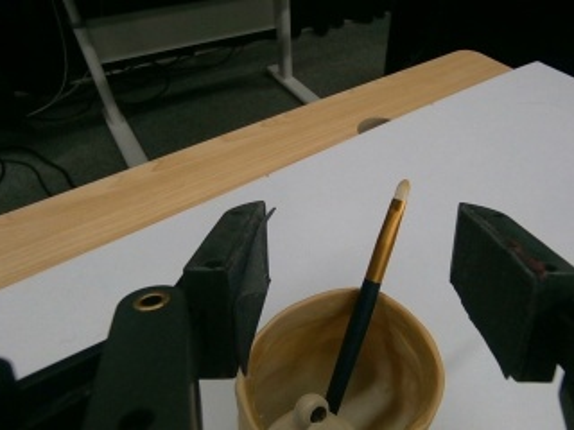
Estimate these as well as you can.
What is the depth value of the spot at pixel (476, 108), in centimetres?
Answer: 39
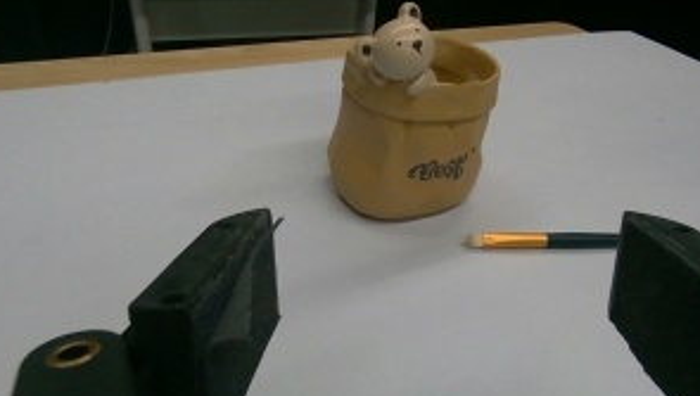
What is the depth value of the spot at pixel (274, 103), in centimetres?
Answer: 38
